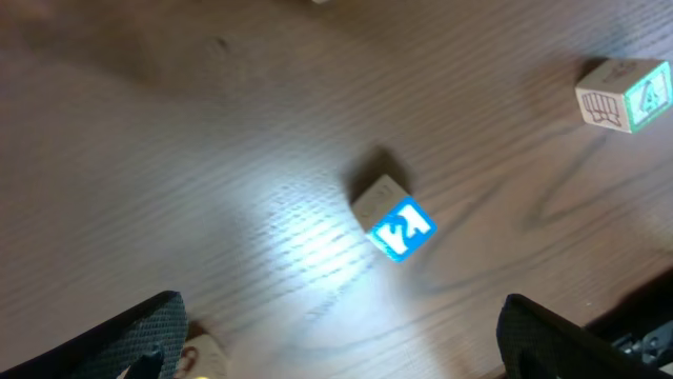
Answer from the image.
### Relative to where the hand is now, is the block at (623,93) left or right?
Right.

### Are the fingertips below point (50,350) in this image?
No.

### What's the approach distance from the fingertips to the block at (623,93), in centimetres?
Roughly 11.4 centimetres.

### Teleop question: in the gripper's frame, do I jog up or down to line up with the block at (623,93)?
Up.

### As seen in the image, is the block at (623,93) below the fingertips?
No.

